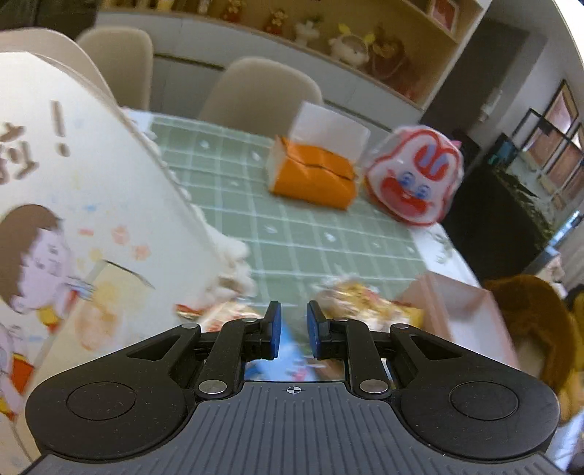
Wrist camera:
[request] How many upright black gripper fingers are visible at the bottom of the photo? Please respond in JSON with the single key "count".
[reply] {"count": 2}
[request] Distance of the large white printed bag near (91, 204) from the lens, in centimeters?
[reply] about 13 centimetres
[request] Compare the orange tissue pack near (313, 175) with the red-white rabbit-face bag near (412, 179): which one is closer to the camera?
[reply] the orange tissue pack
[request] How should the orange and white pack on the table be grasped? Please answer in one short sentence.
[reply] It should be gripped gently across its sides so that it is not crushed.
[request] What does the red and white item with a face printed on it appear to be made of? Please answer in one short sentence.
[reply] It appears to be made of thin, flexible plastic.
